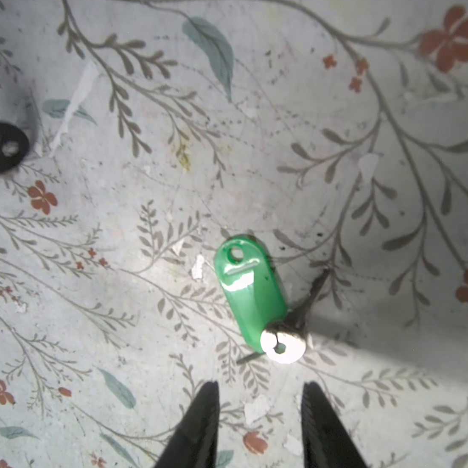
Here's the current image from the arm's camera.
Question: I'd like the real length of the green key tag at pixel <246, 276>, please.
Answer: 1.4 inches.

